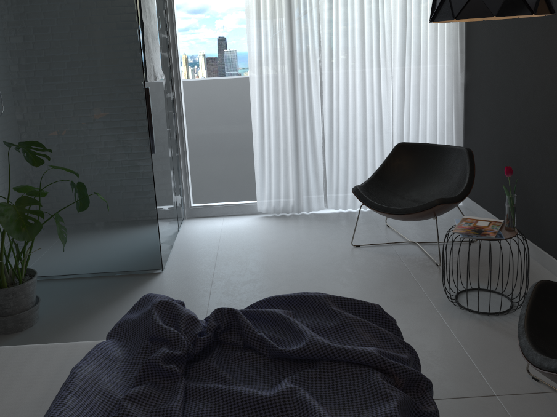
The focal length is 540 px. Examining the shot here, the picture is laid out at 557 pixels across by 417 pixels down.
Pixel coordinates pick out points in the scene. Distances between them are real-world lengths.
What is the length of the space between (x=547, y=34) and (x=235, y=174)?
2718 mm

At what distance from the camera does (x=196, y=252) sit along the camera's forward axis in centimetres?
413

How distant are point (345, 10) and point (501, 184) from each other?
6.05 feet

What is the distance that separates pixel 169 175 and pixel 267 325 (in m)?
2.62

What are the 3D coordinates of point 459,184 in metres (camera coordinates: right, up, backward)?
(1.29, 0.17, -3.90)

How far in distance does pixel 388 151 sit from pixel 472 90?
86 cm

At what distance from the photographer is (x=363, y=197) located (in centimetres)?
387

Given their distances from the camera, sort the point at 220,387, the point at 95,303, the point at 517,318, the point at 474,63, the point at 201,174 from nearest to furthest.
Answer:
the point at 220,387, the point at 517,318, the point at 95,303, the point at 474,63, the point at 201,174

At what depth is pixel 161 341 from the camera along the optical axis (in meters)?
1.76

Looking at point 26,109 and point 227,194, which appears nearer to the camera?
point 26,109

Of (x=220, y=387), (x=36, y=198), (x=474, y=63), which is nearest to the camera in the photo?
(x=220, y=387)

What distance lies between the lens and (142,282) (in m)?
3.66

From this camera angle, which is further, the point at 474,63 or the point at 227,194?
the point at 227,194

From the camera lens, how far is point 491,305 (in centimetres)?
314

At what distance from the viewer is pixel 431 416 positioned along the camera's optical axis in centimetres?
156

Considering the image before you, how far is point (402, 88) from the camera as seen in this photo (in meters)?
4.59

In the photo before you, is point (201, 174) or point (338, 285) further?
point (201, 174)

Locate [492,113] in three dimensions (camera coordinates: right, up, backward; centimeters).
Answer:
(164, 73, -415)

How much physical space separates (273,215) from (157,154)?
1462mm

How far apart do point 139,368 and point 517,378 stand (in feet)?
5.61

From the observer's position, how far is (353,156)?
188 inches

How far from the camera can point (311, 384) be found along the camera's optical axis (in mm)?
1584

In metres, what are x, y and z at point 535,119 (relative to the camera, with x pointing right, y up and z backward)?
(1.66, 0.58, -3.53)
